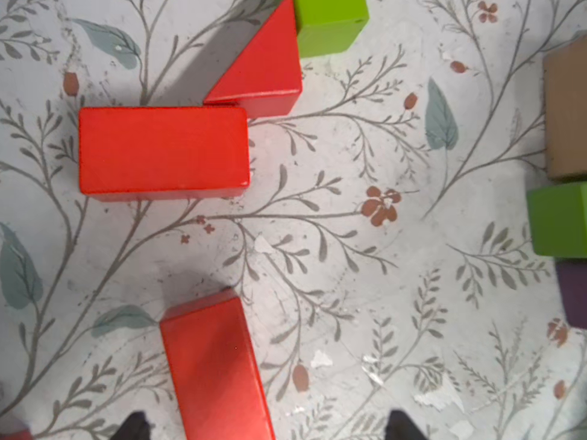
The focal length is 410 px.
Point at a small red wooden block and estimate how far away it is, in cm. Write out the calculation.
Location: (153, 152)
Edges: (79, 154), (249, 153)
Size in pixels = sqrt((249 - 79)^2 + (154 - 153)^2) = 170 px
Actual size: about 5.8 cm
Depth = focal length * actual size / size in pixels = 410 * 5.8 / 170 = 14.0 cm
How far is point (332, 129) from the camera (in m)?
0.18
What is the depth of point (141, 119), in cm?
14.2
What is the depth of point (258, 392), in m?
0.14
